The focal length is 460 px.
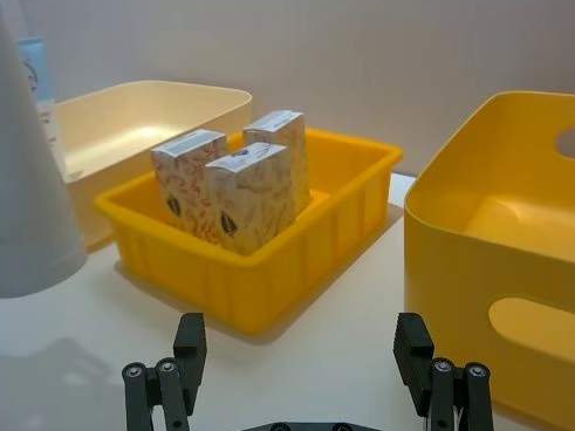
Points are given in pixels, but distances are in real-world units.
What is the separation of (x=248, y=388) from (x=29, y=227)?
6.95 inches

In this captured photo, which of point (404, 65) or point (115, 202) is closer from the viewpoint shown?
point (115, 202)

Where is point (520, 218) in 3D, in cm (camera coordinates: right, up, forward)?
(23.6, -0.3, 47.1)

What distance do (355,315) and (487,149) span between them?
227 mm

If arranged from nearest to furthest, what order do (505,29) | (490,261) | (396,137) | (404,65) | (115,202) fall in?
(490,261)
(115,202)
(505,29)
(404,65)
(396,137)

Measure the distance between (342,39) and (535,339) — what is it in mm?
378

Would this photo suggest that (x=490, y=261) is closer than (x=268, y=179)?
Yes

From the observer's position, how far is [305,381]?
30.5cm

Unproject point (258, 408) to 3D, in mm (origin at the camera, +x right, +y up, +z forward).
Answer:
(-19, -124, 289)

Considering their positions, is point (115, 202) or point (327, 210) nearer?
point (327, 210)

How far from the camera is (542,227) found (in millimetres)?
456

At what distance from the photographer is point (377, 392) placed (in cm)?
29.5

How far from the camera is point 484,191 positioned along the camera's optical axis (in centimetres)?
48.4

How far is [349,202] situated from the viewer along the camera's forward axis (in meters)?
0.393

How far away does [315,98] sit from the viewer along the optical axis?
0.596 m

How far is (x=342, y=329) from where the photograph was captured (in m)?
0.345

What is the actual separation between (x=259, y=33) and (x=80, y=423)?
49.1cm

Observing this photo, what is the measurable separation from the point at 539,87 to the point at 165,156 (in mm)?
362

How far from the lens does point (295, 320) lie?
0.354m

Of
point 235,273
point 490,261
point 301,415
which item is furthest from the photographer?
point 235,273

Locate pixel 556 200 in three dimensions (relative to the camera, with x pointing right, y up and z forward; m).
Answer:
(0.270, 0.014, 0.467)

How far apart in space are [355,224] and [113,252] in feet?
0.768

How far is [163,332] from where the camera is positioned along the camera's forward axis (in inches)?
13.64
